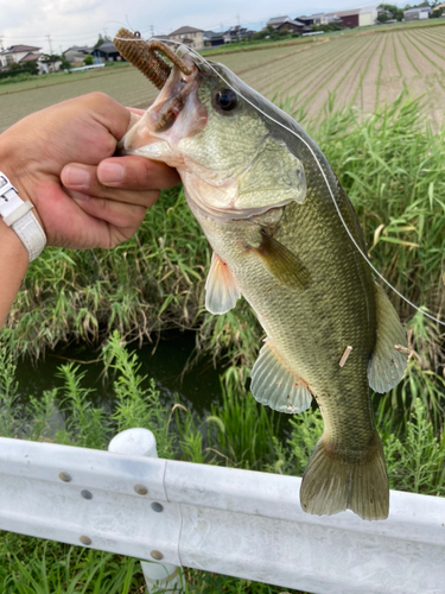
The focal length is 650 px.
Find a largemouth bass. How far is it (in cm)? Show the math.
Position in the image: (284, 270)
Edge pixels: (180, 49), (387, 512)
Apparent size = sqrt((387 - 180)^2 + (512 - 49)^2) = 507 px
Physical size ≈ 31.0 cm
Distance = focal length * physical size / apparent size = 650 * 31.0 / 507 = 39.7 cm
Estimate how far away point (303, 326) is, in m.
0.413
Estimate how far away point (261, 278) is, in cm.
40.3
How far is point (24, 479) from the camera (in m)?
0.512
